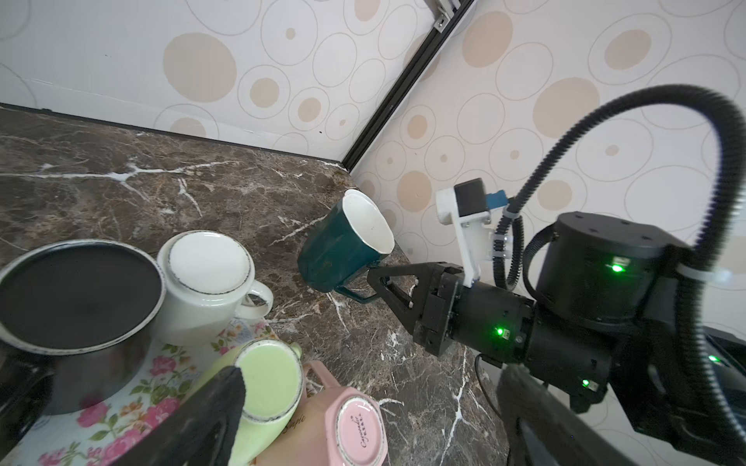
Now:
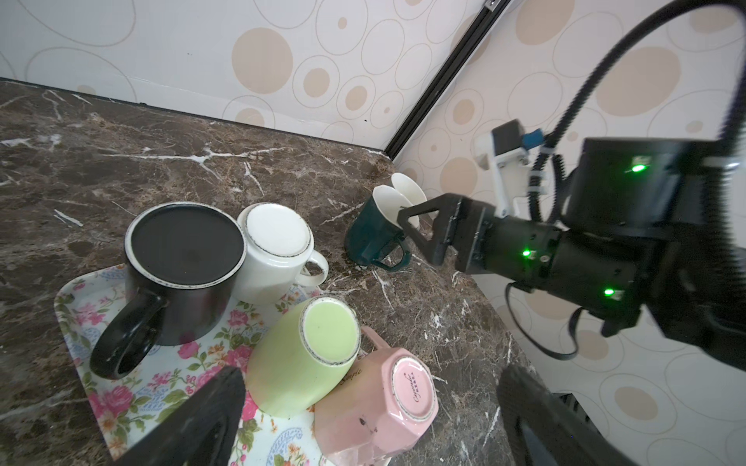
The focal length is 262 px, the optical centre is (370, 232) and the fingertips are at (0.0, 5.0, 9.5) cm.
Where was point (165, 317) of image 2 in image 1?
[54, 384]
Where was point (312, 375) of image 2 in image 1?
[245, 435]
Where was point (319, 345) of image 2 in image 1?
[252, 400]
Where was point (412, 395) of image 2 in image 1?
[360, 440]
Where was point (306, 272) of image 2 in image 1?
[249, 303]
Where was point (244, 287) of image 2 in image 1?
[169, 330]
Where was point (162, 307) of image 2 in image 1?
[46, 376]
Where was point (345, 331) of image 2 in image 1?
[283, 378]
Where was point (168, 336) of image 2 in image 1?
[62, 404]
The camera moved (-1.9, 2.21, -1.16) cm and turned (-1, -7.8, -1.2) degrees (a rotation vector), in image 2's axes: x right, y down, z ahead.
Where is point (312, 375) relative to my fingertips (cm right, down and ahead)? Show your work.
Match in image 1: (245, 435)
Lens distortion: small
Corrected for the turn = (245, 435) rotated by (1, 7.8, 1.2) degrees = (284, 415)
Shift in y = 415 - 375 = 40 px
Pixels from centre = 415 - 232 = 183 px
Depth = (focal length · move down - pixels from centre · move ahead) / shift = (262 · 2.21 - 183 · (-1.16)) / 40 = (579.02 - (-212.28)) / 40 = 791.3 / 40 = 19.8 cm
Right of the camera ≈ -4.3 cm
Down from the camera ≈ 10.2 cm
Offset = (right, down, depth) - fingertips = (-4.3, 10.2, 19.8) - (0.0, 5.0, 9.5) = (-4.3, 5.2, 10.3) cm
Between the fingers? no
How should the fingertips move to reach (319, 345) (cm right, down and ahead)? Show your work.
Match in image 1: (252, 400)
Lens distortion: small
Corrected for the turn = (252, 400) rotated by (1, 7.8, 1.2) degrees = (290, 383)
Shift in y = 383 - 345 = 38 px
Pixels from centre = 383 - 232 = 151 px
Depth = (focal length · move down - pixels from centre · move ahead) / shift = (262 · 2.21 - 151 · (-1.16)) / 38 = (579.02 - (-175.16)) / 38 = 754.18 / 38 = 19.8 cm
Right of the camera ≈ -3.8 cm
Down from the camera ≈ 8.0 cm
Offset = (right, down, depth) - fingertips = (-3.8, 8.0, 19.8) - (0.0, 5.0, 9.5) = (-3.8, 3.0, 10.3) cm
Between the fingers? no
